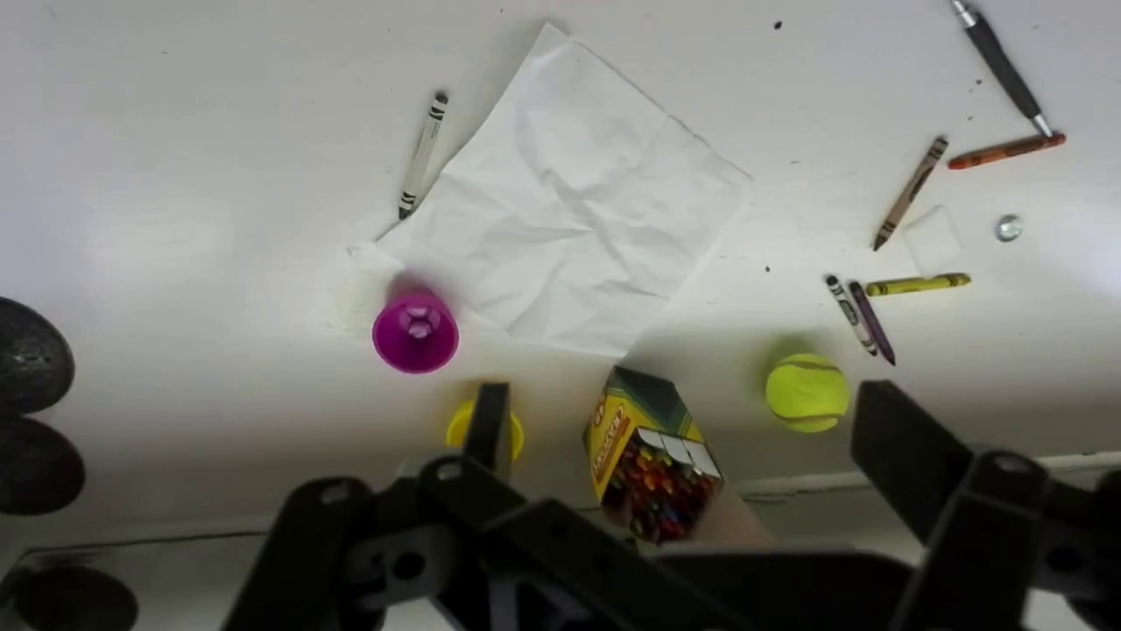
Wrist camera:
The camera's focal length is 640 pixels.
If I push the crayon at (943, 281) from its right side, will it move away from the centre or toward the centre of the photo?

toward the centre

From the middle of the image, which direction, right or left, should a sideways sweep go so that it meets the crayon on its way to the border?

right

